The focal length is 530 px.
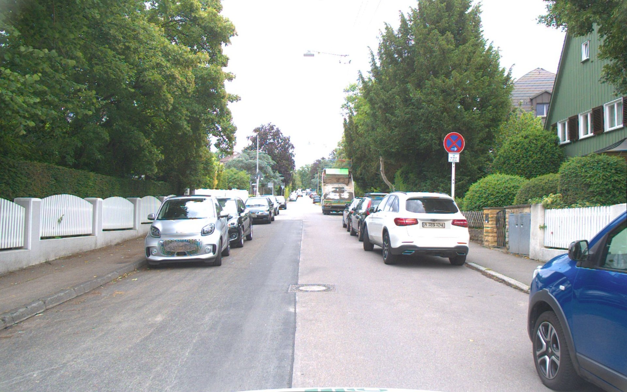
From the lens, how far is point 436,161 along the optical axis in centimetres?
2664

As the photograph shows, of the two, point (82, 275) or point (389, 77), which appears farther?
point (389, 77)

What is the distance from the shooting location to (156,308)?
24.4ft

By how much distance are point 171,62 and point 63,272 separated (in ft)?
21.3

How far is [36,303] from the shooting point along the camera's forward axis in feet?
24.3

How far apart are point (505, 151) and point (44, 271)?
19.0 meters

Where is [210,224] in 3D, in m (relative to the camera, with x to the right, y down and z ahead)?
(-2.42, 0.68, 11.77)

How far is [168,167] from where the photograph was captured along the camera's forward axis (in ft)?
78.8

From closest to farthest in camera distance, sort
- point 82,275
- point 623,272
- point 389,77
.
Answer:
point 623,272 < point 82,275 < point 389,77

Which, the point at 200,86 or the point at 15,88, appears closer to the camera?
the point at 15,88

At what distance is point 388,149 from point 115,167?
506 inches

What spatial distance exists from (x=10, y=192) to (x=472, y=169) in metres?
20.1

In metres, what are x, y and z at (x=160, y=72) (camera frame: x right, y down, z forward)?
(-4.27, -3.08, 14.21)

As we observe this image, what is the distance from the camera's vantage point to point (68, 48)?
9.78m

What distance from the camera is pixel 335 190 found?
42644mm

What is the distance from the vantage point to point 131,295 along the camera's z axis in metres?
8.60

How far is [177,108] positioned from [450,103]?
14.1 meters

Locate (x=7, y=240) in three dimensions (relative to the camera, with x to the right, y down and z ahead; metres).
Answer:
(-5.98, 0.87, 10.15)

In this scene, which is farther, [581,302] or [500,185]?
[500,185]

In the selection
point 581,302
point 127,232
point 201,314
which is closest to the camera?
point 581,302

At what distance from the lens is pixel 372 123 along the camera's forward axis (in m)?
30.6

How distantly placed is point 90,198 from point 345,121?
102 feet

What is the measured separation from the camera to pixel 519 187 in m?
18.6
